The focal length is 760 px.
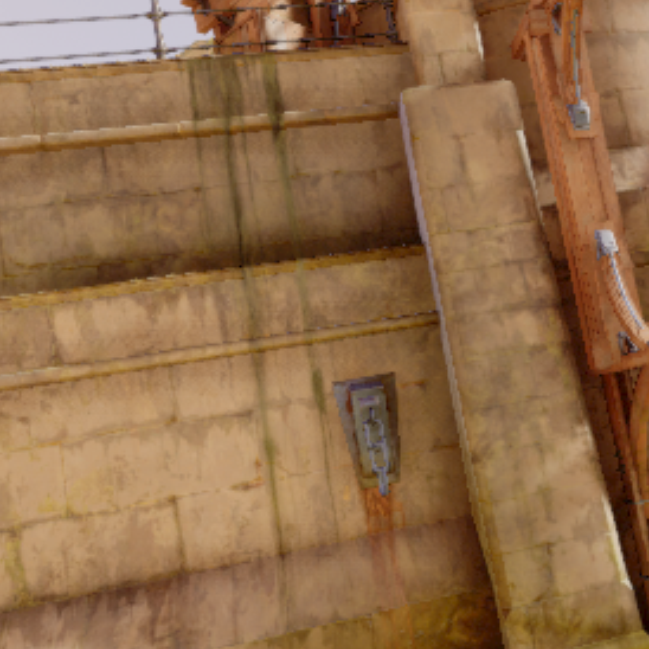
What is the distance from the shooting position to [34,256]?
7.26 metres

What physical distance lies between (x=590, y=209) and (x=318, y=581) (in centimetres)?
390

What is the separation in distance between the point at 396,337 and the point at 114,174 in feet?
9.71

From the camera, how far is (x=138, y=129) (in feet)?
23.9

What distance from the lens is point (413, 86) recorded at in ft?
24.5

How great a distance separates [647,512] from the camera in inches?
243

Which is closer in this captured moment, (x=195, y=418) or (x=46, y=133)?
(x=195, y=418)

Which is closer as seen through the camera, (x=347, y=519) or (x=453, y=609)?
(x=453, y=609)

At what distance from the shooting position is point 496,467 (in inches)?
244

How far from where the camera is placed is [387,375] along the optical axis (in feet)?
22.4

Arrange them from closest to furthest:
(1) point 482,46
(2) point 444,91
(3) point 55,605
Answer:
(3) point 55,605
(2) point 444,91
(1) point 482,46

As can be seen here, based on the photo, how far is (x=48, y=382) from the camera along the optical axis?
6784mm

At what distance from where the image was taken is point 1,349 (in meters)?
6.94

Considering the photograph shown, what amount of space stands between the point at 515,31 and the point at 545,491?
471cm

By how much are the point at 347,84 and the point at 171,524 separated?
4.35 m

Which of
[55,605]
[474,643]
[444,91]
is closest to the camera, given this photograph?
[474,643]

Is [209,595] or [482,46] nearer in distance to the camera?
[209,595]

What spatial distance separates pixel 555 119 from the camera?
6.43m

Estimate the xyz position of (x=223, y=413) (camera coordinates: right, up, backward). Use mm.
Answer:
(-795, -755, -6836)

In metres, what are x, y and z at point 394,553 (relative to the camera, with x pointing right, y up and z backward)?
(0.64, -1.94, -6.51)

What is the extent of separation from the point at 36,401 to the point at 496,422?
12.5ft

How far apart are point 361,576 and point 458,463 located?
127cm

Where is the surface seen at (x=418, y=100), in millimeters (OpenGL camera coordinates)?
(920, 2120, -7074)
